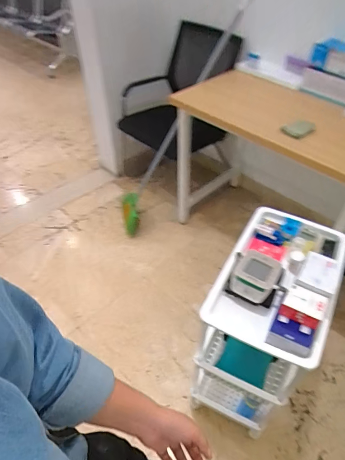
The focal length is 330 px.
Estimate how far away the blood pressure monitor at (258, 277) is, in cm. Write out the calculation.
Edges: (263, 253), (245, 300)
Physical size ≈ 12.3 cm
Size in the image = √((263 - 245)² + (300 - 253)²) = 50 px
Depth = focal length · physical size / size in the image = 330 · 12.3 / 50 = 81.2 cm
